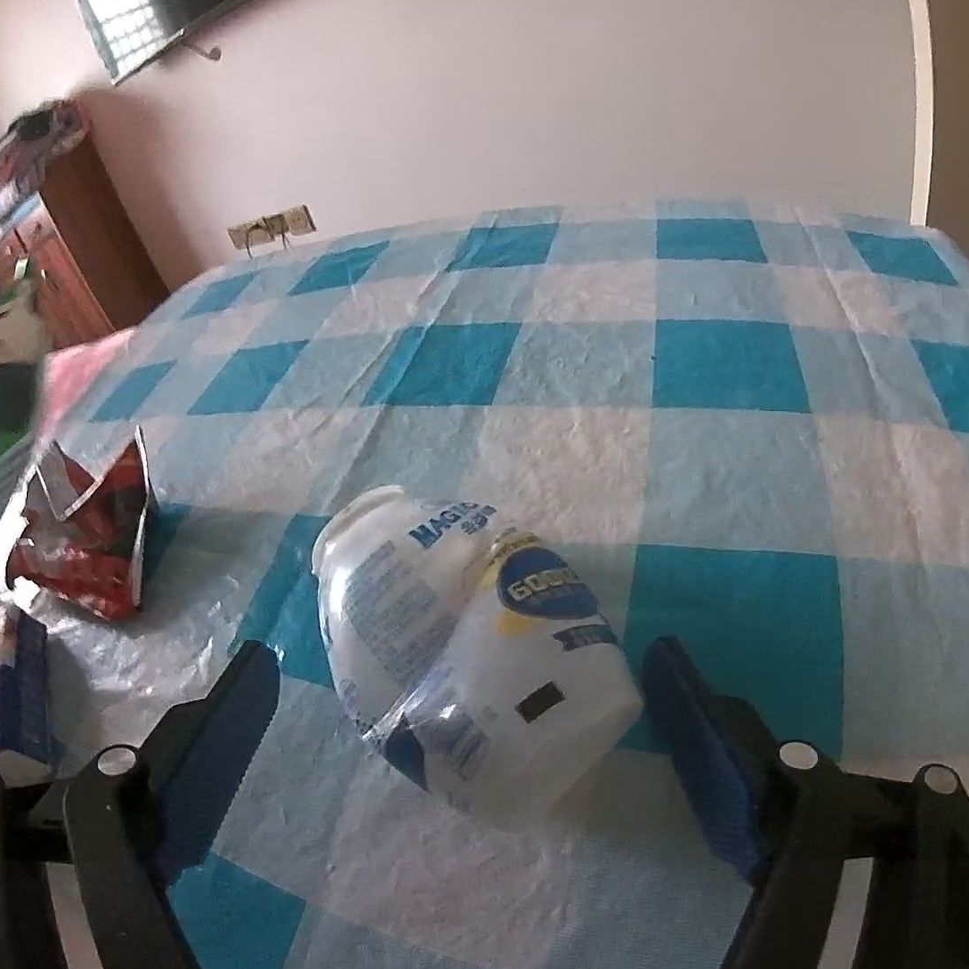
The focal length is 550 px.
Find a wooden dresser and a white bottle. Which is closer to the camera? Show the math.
Wooden dresser: at (97, 281), depth: about 151.0 cm
White bottle: at (478, 662), depth: about 9.8 cm
Comparison: 9.8 < 151.0
Closer to the camera: white bottle
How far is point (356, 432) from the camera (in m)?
0.20
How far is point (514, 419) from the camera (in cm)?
18.6
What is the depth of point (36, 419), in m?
0.12
